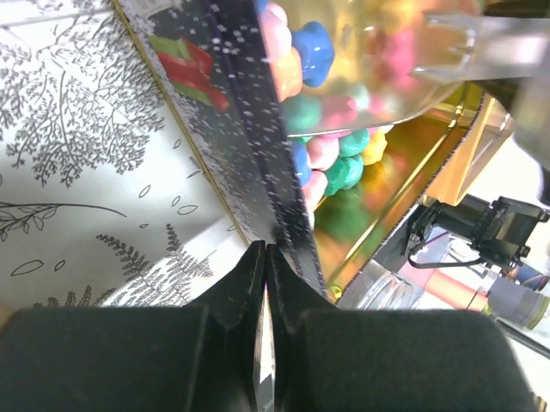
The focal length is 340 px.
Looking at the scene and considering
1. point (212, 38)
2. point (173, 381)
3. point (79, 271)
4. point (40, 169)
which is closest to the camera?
point (173, 381)

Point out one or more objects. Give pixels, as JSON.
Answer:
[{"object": "tin", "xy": [248, 128]}]

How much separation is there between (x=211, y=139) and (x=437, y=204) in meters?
0.457

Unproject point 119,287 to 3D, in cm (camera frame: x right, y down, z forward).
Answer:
(-6.0, 3.2, 13.5)

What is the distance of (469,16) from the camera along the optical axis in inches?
5.42

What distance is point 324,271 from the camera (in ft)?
0.647

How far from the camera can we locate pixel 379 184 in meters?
0.224

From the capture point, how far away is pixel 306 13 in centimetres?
12.0

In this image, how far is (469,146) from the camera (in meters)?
0.247

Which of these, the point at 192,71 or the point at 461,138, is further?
the point at 461,138

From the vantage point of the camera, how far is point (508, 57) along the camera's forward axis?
0.473 ft

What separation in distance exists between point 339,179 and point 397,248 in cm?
31.0

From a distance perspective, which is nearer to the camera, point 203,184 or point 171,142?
point 171,142

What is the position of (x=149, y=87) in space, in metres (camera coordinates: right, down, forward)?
(-0.039, -0.039, 0.108)

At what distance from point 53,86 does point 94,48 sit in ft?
0.050

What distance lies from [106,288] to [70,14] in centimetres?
9.3

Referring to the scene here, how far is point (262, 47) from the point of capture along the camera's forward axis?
66 mm

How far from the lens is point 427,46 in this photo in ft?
0.479
